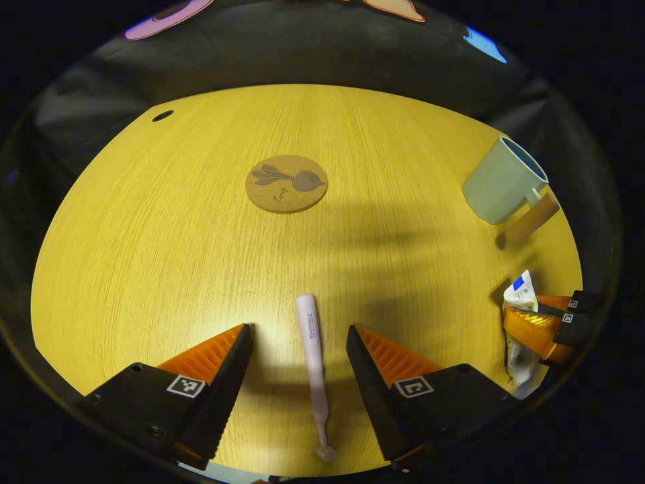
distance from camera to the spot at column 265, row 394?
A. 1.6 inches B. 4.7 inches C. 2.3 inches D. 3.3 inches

B.

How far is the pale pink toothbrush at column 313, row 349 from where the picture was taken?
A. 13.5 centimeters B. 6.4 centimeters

A.

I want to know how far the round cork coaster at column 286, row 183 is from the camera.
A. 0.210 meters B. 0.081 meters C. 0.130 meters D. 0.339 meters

A.

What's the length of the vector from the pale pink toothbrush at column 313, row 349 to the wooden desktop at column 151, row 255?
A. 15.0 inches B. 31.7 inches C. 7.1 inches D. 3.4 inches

C.

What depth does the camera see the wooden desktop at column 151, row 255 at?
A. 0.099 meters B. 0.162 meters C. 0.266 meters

B.

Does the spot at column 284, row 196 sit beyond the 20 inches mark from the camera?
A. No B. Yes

A.

